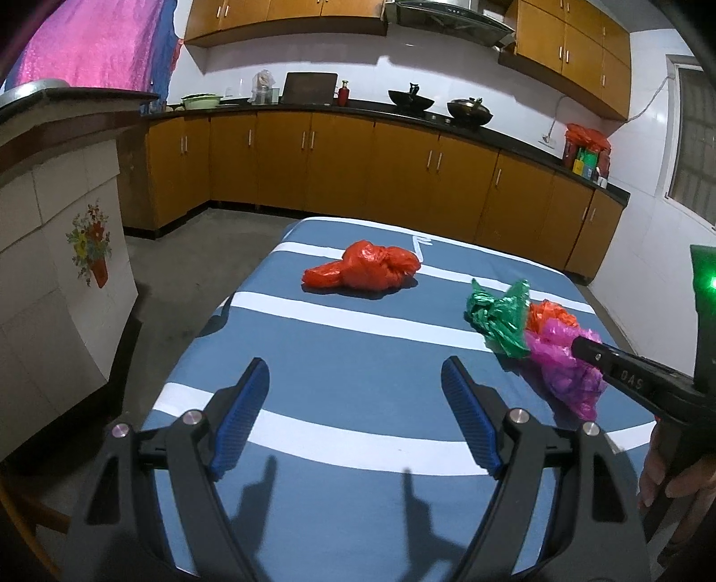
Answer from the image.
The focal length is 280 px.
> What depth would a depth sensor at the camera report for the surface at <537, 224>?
about 59.4 inches
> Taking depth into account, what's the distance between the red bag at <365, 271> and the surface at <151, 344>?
about 35.6 inches
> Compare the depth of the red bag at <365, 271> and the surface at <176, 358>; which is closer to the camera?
the red bag at <365, 271>
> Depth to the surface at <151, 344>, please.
about 30.2 inches
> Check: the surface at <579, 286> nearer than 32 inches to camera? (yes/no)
no
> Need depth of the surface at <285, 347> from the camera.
about 8.9 inches
